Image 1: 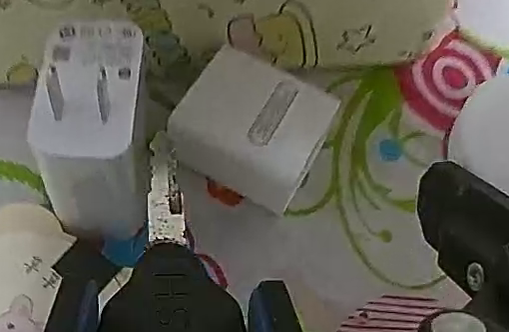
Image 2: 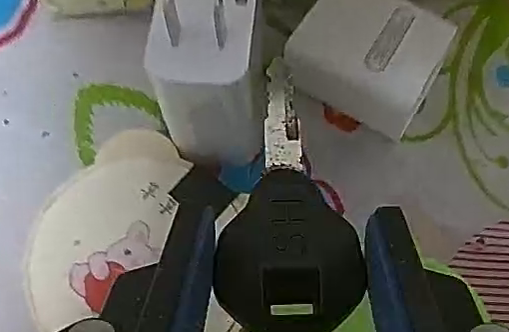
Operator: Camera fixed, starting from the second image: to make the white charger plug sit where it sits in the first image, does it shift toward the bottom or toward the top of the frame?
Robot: toward the bottom
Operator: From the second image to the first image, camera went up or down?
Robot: up
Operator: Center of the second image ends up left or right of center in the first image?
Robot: left
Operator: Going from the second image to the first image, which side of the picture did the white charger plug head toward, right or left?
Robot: left
